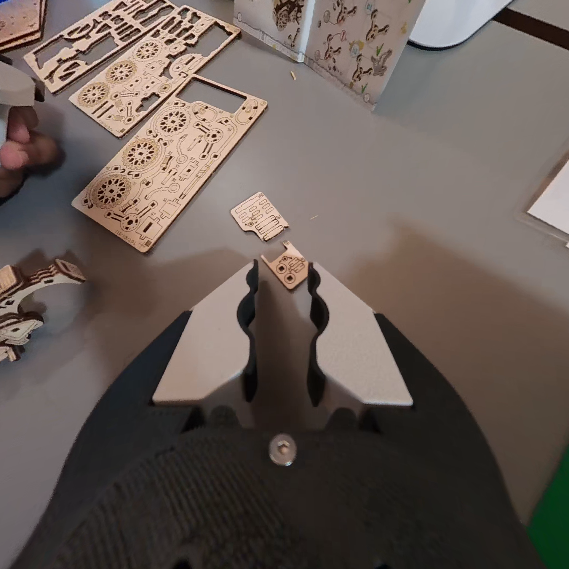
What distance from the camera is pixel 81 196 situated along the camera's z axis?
20.0cm

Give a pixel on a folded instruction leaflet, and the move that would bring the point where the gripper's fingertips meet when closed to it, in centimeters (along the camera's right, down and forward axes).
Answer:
(338, 46), offset (4.3, -17.5, 3.7)

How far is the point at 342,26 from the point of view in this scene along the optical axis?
0.594ft

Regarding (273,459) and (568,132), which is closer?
(273,459)

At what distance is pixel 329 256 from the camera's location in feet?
0.53

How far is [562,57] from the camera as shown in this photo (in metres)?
0.19

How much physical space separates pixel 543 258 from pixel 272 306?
0.548 feet

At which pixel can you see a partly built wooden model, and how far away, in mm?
(21,329), 153 mm

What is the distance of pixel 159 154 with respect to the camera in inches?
8.03

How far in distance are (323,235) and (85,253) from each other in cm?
18.3

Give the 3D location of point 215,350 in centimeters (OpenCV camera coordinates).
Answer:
(-2.2, 2.1, 7.7)

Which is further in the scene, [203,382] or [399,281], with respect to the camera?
[399,281]

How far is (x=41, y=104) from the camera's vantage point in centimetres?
24.6

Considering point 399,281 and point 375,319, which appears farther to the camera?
point 399,281

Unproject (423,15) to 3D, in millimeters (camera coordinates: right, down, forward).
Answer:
(125, -242, 215)

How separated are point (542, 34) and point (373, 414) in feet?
1.09

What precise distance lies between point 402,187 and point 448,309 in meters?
0.09

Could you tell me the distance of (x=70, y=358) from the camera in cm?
16.1

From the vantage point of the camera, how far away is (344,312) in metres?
0.09
